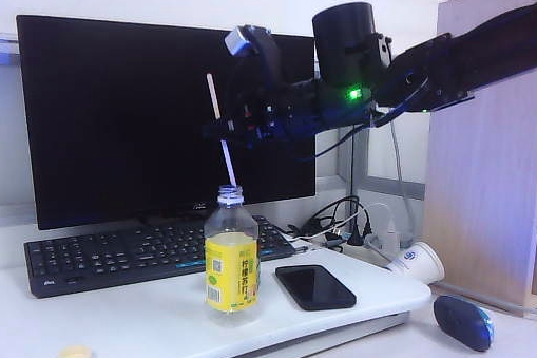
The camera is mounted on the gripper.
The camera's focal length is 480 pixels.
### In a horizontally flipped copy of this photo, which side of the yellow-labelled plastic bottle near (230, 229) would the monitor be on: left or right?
right

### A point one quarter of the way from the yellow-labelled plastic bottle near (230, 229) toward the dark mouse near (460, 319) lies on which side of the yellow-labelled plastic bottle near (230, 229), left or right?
right

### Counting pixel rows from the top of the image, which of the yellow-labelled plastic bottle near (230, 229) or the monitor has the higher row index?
the yellow-labelled plastic bottle

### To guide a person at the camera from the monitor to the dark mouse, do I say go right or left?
right

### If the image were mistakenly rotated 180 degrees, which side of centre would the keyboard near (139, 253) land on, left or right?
right

